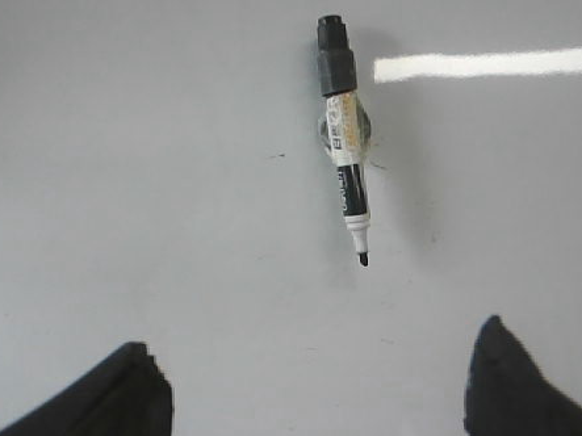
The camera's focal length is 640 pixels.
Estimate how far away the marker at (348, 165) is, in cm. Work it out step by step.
Real span: about 13.6 cm
Endpoints: (330, 15), (361, 264)
Apparent span = sqrt((361 - 330)^2 + (264 - 15)^2) = 251 px
Distance = focal length * real span / apparent span = 640 * 13.6 / 251 = 34.7 cm
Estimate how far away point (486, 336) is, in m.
0.114
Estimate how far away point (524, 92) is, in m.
0.368
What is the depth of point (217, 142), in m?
0.376
